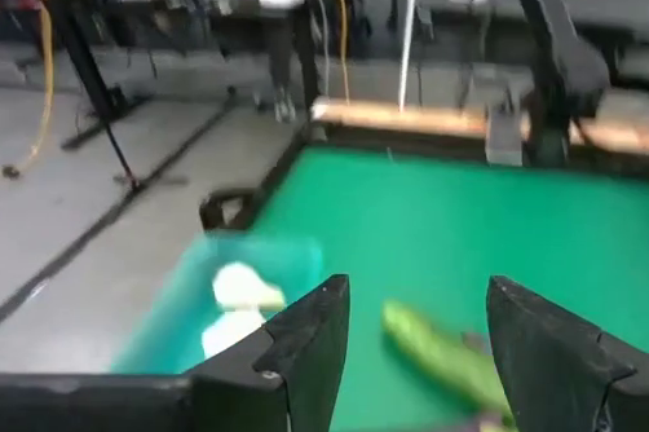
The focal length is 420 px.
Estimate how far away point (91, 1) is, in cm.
179.0
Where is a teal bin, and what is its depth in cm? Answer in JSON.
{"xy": [163, 349], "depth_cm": 35.3}
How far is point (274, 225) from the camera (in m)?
0.51
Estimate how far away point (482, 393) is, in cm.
30.9
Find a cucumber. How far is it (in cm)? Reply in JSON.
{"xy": [462, 367], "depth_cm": 32.1}
